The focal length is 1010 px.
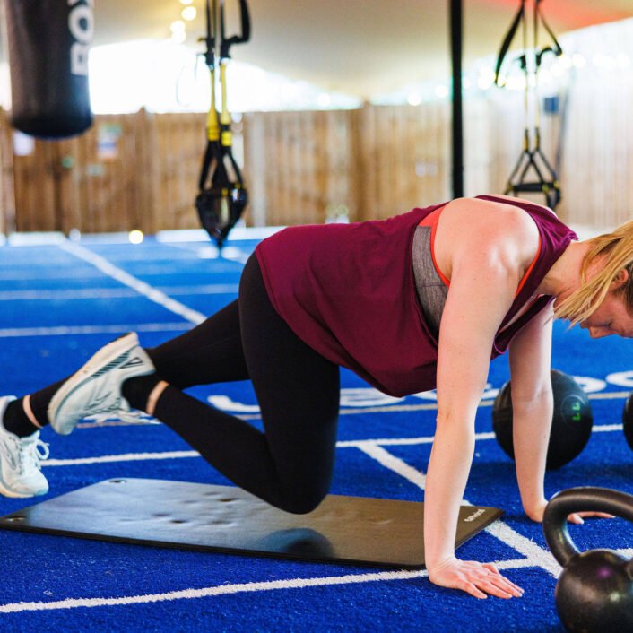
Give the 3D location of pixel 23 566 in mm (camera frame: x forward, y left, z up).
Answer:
(2402, 693, -592)

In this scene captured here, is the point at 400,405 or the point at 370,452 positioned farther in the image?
the point at 400,405

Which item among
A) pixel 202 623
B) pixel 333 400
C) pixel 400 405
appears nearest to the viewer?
pixel 202 623

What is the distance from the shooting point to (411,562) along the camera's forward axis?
235cm

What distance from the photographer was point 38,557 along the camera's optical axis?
2.47 metres

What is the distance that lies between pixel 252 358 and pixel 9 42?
3.04 metres

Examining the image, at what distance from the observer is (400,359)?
7.51 ft

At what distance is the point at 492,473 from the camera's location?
3.20 metres

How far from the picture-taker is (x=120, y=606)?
7.02ft

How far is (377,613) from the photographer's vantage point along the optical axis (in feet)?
6.83

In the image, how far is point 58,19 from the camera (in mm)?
4695

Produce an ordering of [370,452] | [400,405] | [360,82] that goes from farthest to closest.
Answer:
[360,82] > [400,405] > [370,452]

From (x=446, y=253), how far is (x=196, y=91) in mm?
3905

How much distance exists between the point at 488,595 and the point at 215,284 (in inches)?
301

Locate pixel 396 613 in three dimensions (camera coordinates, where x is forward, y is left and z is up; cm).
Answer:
(208, -16, -61)

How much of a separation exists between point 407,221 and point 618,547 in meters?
0.95

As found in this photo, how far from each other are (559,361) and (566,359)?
90 mm

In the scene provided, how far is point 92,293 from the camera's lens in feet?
29.8

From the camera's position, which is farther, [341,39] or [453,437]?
[341,39]

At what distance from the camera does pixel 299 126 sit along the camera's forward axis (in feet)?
58.3

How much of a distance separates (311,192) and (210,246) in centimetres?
339

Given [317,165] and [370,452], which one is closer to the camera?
[370,452]

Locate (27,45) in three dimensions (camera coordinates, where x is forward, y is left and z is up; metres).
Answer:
(4.74, 1.35, 1.27)
